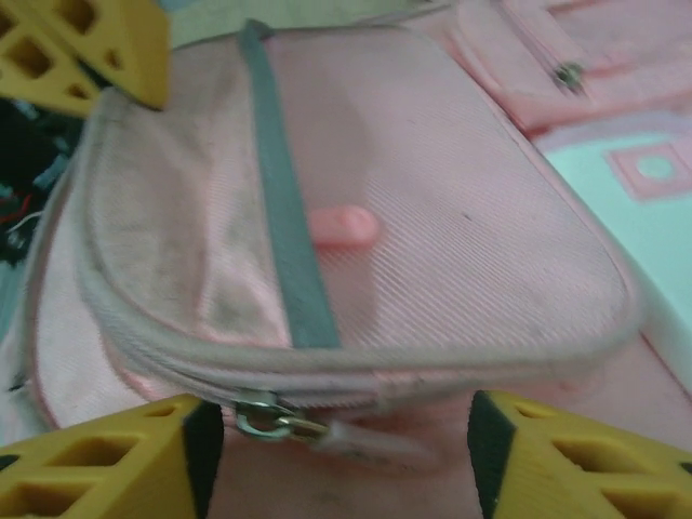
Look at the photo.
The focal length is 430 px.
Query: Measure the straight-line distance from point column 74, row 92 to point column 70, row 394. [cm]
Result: 9.2 centimetres
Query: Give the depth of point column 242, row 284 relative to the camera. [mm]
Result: 101 millimetres
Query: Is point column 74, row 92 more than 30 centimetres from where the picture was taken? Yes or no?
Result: No
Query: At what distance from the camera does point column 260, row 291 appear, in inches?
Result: 3.9 inches
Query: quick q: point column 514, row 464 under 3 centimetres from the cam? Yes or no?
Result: No
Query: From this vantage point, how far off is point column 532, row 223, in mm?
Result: 139 millimetres
